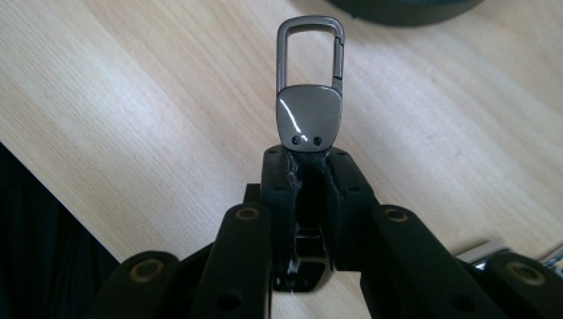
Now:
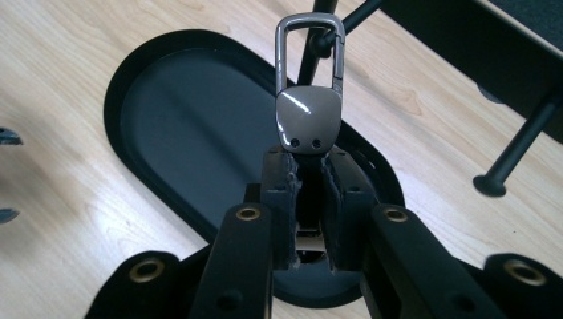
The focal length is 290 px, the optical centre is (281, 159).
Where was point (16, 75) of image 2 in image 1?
out of view
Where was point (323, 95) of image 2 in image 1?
moved
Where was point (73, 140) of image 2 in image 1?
out of view
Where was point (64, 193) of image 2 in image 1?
out of view
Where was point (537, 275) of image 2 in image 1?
on the gripper
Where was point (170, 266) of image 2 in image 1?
on the gripper
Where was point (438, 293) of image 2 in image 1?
on the gripper
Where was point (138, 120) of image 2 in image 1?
out of view
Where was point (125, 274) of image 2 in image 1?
on the gripper
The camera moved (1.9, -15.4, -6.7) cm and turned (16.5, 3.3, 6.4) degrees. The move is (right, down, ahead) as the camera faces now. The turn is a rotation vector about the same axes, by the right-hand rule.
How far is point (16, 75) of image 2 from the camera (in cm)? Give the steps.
In image 1: out of view, so can't triangulate
Depth ≈ 28.3 cm
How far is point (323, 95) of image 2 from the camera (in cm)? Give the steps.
In image 1: it moved, so can't triangulate
Depth ≈ 8.5 cm
